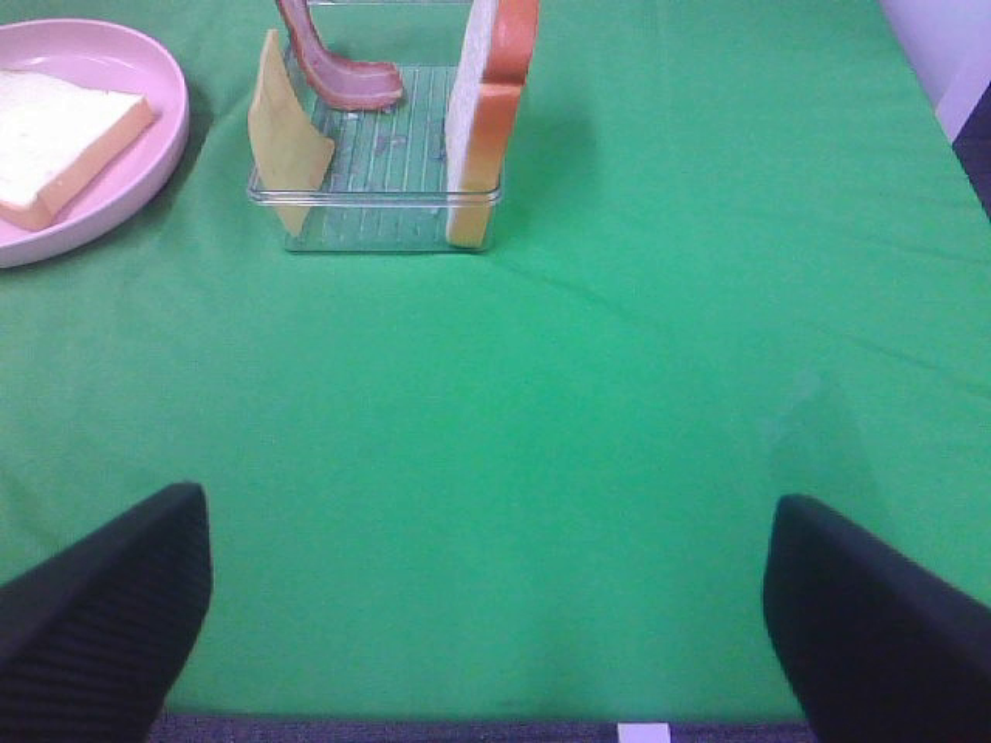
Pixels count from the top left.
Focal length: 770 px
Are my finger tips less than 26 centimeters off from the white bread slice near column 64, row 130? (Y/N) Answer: N
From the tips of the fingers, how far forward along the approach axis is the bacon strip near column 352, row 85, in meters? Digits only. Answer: 0.433
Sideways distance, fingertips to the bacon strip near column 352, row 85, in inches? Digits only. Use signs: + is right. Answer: -3.3
